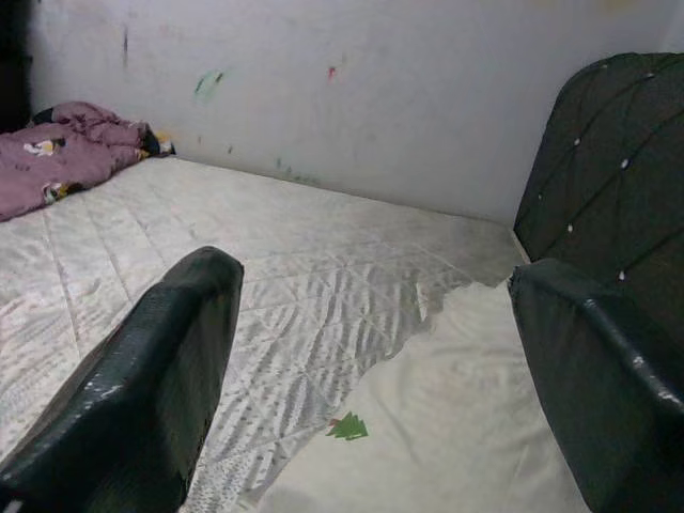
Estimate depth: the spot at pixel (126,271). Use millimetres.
896 millimetres
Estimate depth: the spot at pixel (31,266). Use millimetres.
863 millimetres
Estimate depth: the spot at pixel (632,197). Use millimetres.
808 millimetres
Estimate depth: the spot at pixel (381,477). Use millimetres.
425 millimetres
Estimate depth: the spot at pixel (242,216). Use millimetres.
1243 millimetres
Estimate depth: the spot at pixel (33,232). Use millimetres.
988 millimetres
